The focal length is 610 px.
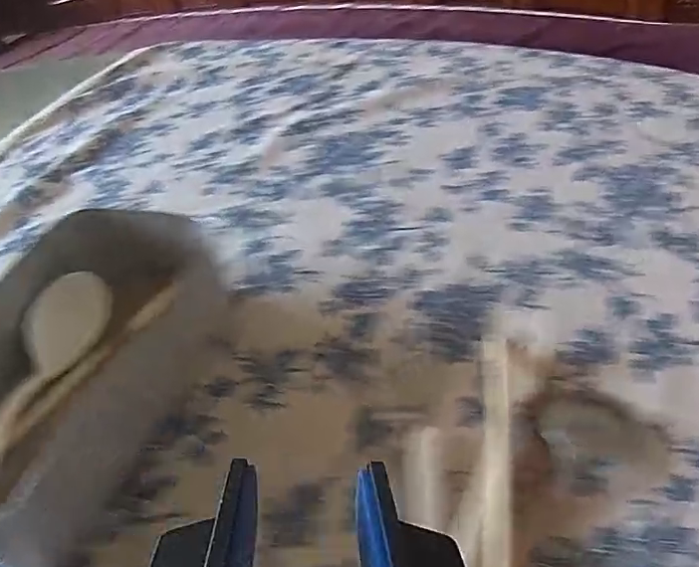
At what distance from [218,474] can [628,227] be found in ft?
0.988

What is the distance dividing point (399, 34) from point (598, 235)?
83.1 cm

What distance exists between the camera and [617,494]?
0.239m

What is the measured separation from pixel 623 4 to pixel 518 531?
3.964ft

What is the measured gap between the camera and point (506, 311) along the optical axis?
333 millimetres

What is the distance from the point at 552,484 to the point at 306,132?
376 mm

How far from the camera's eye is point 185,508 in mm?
257

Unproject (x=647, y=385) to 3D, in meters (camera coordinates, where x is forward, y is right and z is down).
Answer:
(0.282, 0.152, 0.049)

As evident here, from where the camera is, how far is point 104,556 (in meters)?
0.238

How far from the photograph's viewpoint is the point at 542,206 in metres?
0.407

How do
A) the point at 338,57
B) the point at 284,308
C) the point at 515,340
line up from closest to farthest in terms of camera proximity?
the point at 515,340 < the point at 284,308 < the point at 338,57

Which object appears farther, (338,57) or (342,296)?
(338,57)

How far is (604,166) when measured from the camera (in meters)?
0.443

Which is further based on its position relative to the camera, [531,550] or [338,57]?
[338,57]

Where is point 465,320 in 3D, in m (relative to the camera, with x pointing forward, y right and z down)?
(0.332, 0.064, 0.020)

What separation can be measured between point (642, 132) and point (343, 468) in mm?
401

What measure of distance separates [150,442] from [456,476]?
14.9cm

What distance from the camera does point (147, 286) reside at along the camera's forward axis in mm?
374

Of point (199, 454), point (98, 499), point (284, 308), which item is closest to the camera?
point (98, 499)

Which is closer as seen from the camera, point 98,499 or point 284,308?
point 98,499

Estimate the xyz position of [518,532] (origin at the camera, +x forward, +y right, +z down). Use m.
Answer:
(0.232, 0.071, 0.101)

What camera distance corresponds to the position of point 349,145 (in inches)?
19.74

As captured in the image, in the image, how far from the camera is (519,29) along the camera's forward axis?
3.437 ft
